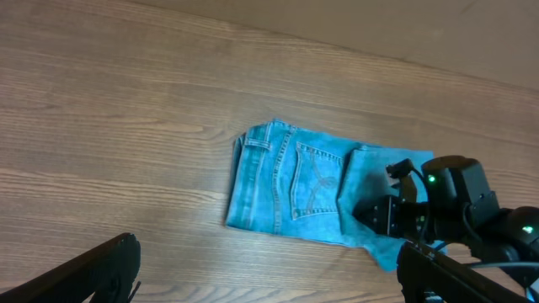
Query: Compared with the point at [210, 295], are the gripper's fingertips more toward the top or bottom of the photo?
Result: top
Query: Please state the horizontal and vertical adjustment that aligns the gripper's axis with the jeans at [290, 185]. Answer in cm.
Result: 3.7cm to the right, 21.6cm down
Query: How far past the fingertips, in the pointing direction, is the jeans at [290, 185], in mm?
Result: ~373mm
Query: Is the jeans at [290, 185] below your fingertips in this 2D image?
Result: no
